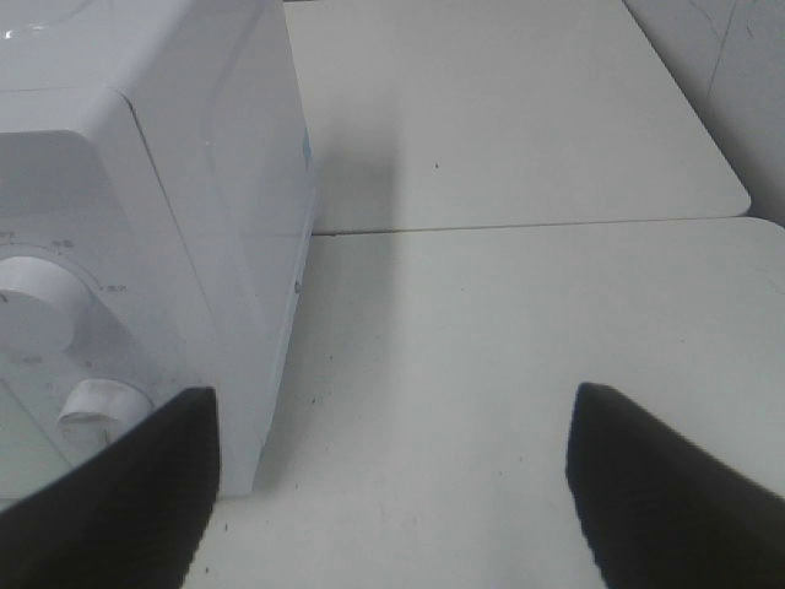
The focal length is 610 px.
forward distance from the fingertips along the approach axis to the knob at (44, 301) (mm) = 109
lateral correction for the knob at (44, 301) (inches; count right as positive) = -4.9
